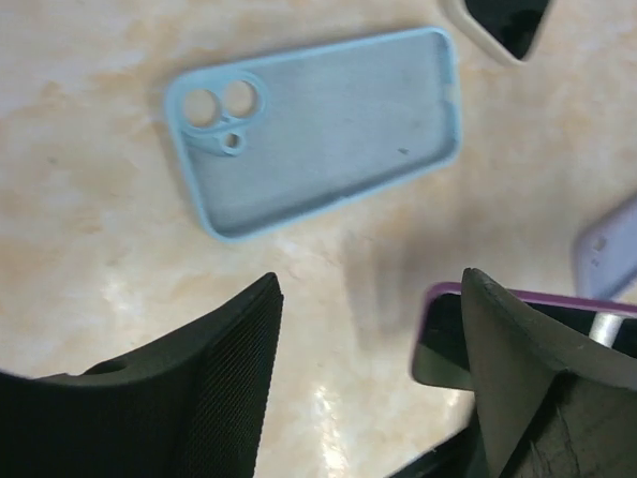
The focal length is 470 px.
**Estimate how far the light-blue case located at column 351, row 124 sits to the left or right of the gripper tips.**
1.2 cm left.

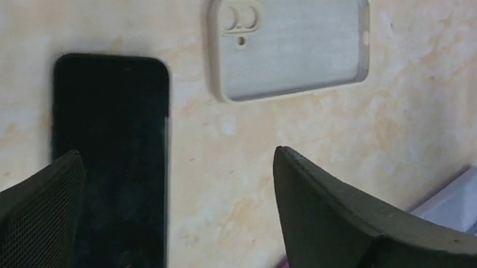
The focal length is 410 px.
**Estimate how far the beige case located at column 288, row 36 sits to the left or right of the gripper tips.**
8.2 cm right.

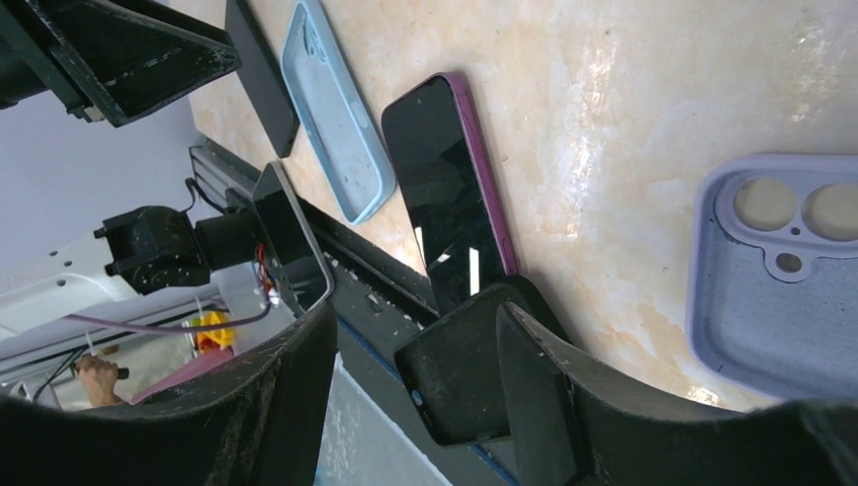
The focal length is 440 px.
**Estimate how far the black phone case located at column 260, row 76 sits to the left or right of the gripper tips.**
14.8 cm left.

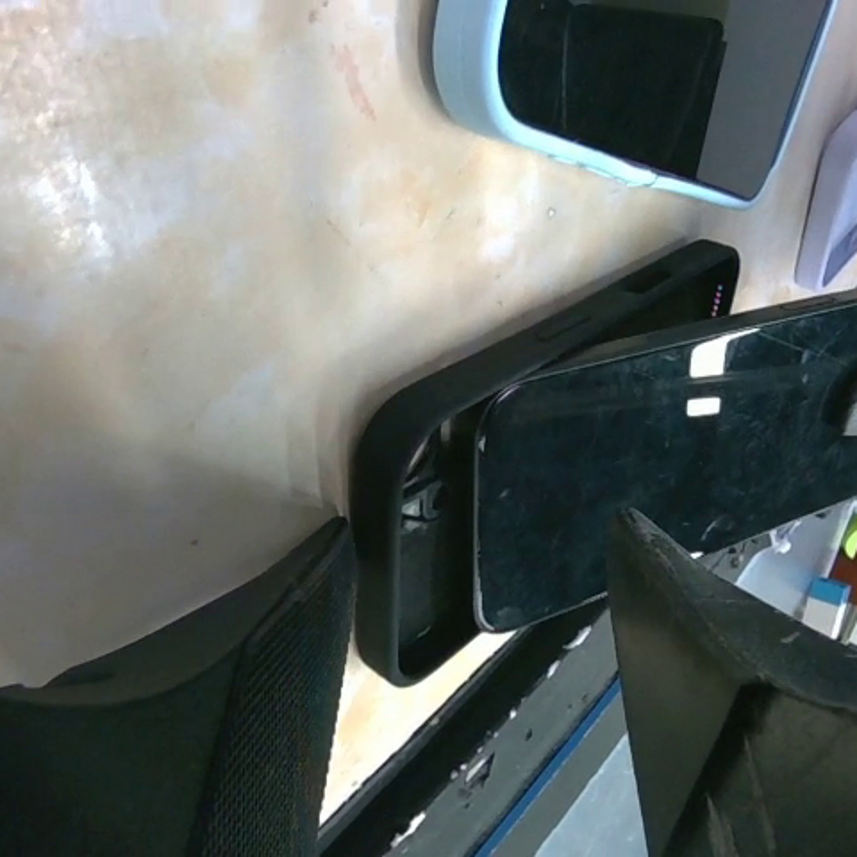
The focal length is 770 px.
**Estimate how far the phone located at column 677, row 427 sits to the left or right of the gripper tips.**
4.9 cm right.

